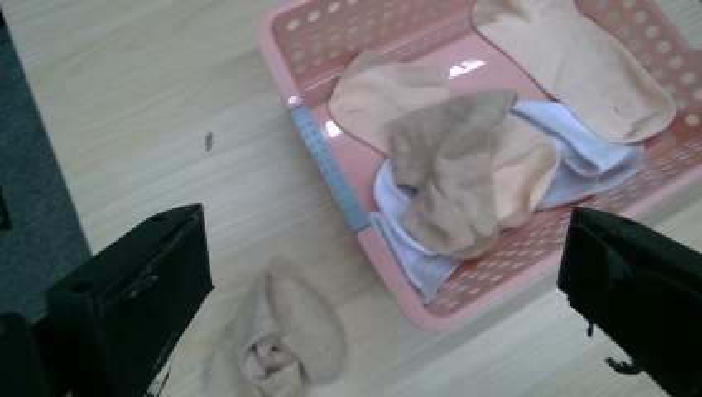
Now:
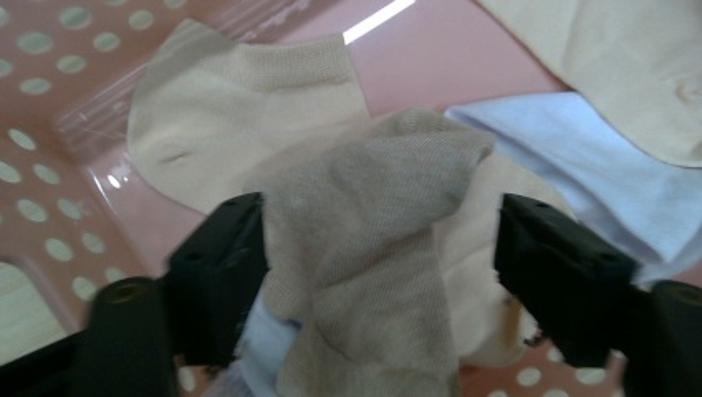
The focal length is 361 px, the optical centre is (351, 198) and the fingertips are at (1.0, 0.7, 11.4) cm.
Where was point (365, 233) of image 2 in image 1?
[463, 129]
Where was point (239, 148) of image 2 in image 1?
[385, 111]
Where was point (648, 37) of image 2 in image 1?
[598, 80]
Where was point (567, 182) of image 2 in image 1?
[554, 136]
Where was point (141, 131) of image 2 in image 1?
[339, 96]
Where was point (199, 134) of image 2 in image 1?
[366, 102]
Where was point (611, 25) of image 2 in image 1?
[578, 72]
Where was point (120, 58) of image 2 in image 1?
[334, 61]
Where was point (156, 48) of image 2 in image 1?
[352, 59]
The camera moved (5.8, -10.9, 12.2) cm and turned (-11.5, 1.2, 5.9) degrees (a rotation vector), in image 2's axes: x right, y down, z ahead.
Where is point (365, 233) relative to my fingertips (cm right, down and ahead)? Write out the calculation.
In image 1: (463, 129)
Lens distortion: small
With the camera's turn undone = (463, 129) rotated by (11.5, -1.2, -5.9) degrees = (450, 39)
Parallax in y = 39 − 233 = -194 px
Pixels from centre = 39 − 198 = -159 px
Depth = (focal length × move down − pixels from centre × move ahead) / parallax = (361 × (-10.9) − (-159) × 12.2) / (-194) = (-3934.9 − (-1939.8)) / (-194) = -1995.1 / (-194) = 10.3 cm
Right of the camera = (x − centre x) × depth / focal length = (365 − 351) × 10.3 / 361 = 0.4 cm
Down from the camera = (y − centre y) × depth / focal length = (233 − 198) × 10.3 / 361 = 1.0 cm
Offset = (right, down, depth) − fingertips = (0.4, 1.0, 10.3) − (1.0, 0.7, 11.4) = (-0.6, 0.3, -1.1) cm
If I closed now, would that point be between the fingertips? yes
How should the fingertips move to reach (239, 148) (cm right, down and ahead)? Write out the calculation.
In image 1: (385, 111)
Lens distortion: small
With the camera's turn undone = (385, 111) rotated by (11.5, -1.2, -5.9) degrees = (366, 27)
Parallax in x = 366 − 239 = 127 px
Pixels from centre = 366 − 351 = 15 px
Depth = (focal length × move right − pixels from centre × move ahead) / parallax = (361 × 5.8 − 15 × 12.2) / 127 = (2093.8 − 183) / 127 = 1910.8 / 127 = 15.0 cm
Right of the camera = (x − centre x) × depth / focal length = (239 − 351) × 15.0 / 361 = -4.7 cm
Down from the camera = (y − centre y) × depth / focal length = (148 − 198) × 15.0 / 361 = -2.1 cm
Offset = (right, down, depth) − fingertips = (-4.7, -2.1, 15.0) − (1.0, 0.7, 11.4) = (-5.7, -2.8, 3.6) cm
If I closed now, would that point be between the fingertips? no
